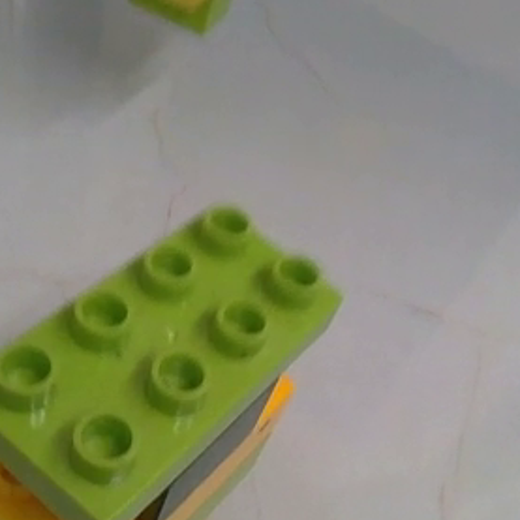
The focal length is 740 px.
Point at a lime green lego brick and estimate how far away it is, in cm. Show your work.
Location: (106, 398)
Endpoints: (86, 293), (222, 428)
Apparent span = sqrt((222 - 86)^2 + (428 - 293)^2) = 192 px
Real span: about 3.0 cm
Distance = focal length * real span / apparent span = 740 * 3.0 / 192 = 11.6 cm
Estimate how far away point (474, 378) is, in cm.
27.8
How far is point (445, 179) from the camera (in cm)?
35.3
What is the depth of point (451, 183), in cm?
35.3
